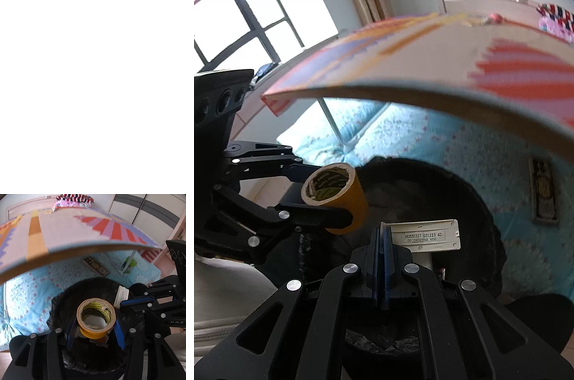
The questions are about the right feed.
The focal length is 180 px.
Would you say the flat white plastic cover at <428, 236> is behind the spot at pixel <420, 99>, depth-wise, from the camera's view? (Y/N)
Y
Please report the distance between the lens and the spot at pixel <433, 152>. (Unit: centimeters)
38.9 cm
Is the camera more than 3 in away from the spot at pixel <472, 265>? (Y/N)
Y
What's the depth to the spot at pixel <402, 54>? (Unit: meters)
0.150 m
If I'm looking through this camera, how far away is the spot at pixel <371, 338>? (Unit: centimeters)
14.6 cm
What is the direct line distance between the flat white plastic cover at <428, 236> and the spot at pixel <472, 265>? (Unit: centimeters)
8.9 cm
